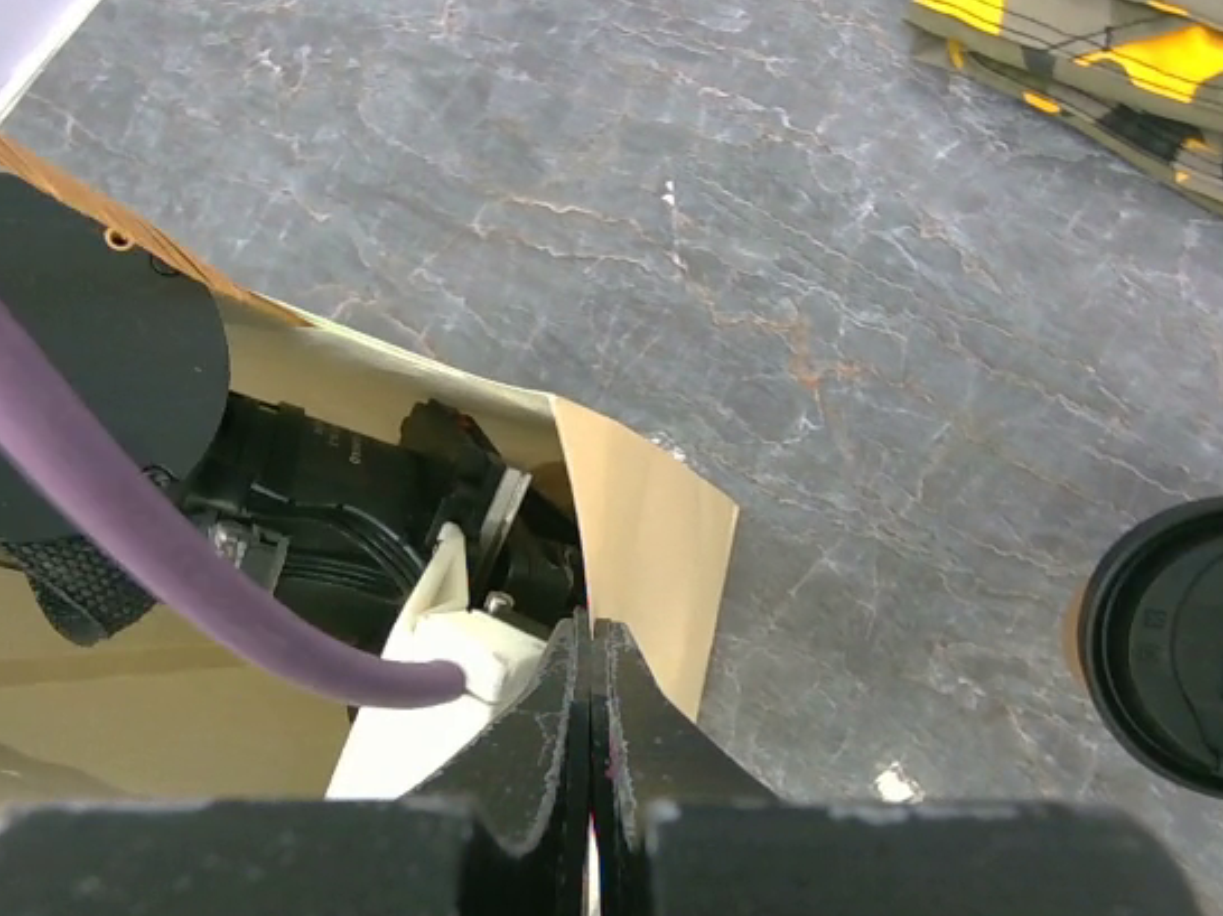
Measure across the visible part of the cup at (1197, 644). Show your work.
Actual size ≈ 8.5 cm
Edges: (1197, 500), (1197, 789)
Size in pixels = 789 - 500 = 289 px
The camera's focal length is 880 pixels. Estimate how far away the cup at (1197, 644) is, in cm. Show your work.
Distance from the camera = focal length · actual size / size in pixels = 880 · 8.5 / 289 = 25.9 cm
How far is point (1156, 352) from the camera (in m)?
0.355
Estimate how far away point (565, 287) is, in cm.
42.7
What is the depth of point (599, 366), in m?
0.418
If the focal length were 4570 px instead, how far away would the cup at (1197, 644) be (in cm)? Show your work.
Distance from the camera = focal length · actual size / size in pixels = 4570 · 8.5 / 289 = 134.4 cm
